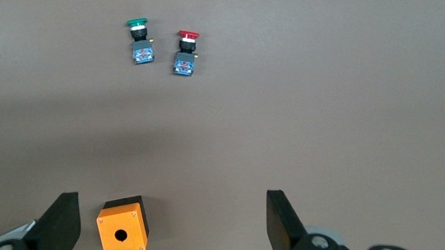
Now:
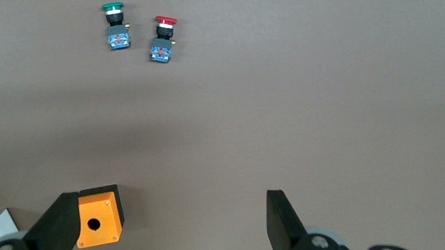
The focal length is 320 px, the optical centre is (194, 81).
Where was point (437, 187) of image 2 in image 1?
out of view
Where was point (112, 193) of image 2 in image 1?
[137, 204]
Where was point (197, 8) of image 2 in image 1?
[218, 22]
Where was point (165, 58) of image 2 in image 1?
[188, 72]
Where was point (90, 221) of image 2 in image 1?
[117, 232]
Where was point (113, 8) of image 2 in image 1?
[138, 24]
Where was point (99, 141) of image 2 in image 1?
[124, 153]
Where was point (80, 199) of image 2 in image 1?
[106, 210]
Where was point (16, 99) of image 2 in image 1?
[43, 113]
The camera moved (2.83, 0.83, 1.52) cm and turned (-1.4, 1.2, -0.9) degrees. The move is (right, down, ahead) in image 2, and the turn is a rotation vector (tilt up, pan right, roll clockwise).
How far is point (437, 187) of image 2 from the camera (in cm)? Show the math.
In image 1: out of view, so can't triangulate
Estimated depth ≈ 62.8 cm
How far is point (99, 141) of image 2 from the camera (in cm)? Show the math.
In image 1: (124, 153)
Lens distortion: small
With the camera's turn undone = (124, 153) rotated by (1.4, -1.2, 0.9) degrees = (116, 144)
Shift in x = 116 - 99 = 17 px
Pixels from centre = 116 - 194 = -78 px
Depth = (focal length × move right - pixels from centre × move ahead) / shift = (320 × 2.83 - (-78) × 1.52) / 17 = (905.6 - (-118.56)) / 17 = 1024.16 / 17 = 60.2 cm
